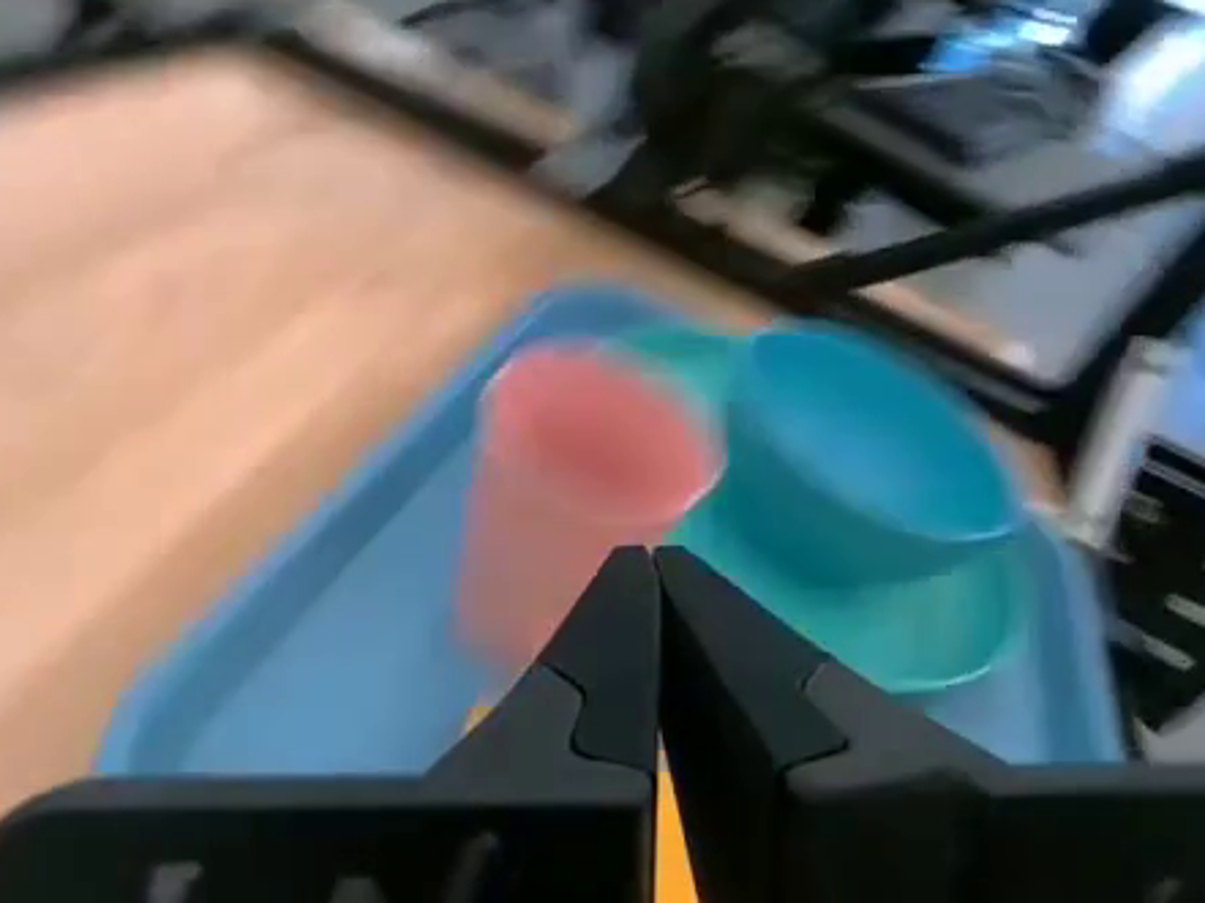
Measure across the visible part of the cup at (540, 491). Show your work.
Real span ~ 9.6 cm
Endpoints: (462, 565), (655, 384)
Span in pixels = sqrt((655 - 462)**2 + (565 - 384)**2) = 265 px
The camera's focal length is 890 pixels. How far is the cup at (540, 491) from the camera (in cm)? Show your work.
Depth = focal length * real span / span in pixels = 890 * 9.6 / 265 = 32.2 cm
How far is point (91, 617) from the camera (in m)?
0.294
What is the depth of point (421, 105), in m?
0.679
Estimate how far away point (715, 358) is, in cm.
53.1
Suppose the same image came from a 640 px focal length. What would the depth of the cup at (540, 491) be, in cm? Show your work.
Depth = focal length * real span / span in pixels = 640 * 9.6 / 265 = 23.2 cm
